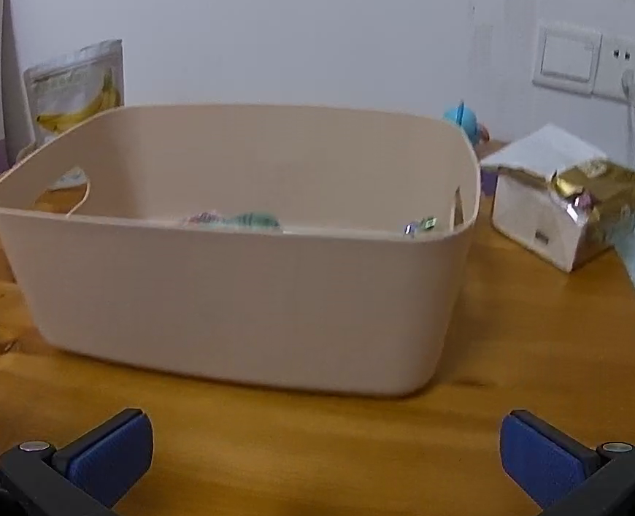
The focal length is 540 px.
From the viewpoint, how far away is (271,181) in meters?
0.448

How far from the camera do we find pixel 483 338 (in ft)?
1.206

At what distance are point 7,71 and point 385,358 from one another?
0.832 meters

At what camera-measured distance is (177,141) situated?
44.6 cm

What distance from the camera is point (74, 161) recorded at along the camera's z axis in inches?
15.60

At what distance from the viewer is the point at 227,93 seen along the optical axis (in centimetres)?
75.0

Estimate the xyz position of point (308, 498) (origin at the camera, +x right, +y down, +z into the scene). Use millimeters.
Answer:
(-5, 122, 259)

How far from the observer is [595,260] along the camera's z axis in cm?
45.6

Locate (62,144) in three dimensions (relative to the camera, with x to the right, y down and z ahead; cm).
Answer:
(-19.6, -8.9, 38.3)

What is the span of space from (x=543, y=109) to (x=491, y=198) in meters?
0.228

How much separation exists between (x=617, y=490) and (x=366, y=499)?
20.9 centimetres

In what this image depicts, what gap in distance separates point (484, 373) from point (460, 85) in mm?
473

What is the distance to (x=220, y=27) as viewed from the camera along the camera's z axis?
2.299ft

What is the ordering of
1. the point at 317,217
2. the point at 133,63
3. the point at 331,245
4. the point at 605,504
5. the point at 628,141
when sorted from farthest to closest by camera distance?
the point at 133,63
the point at 628,141
the point at 317,217
the point at 331,245
the point at 605,504

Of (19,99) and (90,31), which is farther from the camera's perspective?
(19,99)

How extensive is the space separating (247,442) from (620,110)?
0.663 m

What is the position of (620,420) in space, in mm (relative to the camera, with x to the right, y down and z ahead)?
(191, 100, 296)

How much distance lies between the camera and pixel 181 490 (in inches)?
10.28

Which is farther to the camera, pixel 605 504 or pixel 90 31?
pixel 90 31

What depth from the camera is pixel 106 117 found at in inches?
16.77

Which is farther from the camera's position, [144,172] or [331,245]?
[144,172]

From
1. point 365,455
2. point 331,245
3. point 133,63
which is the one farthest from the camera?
point 133,63

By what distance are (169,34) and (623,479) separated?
0.779m
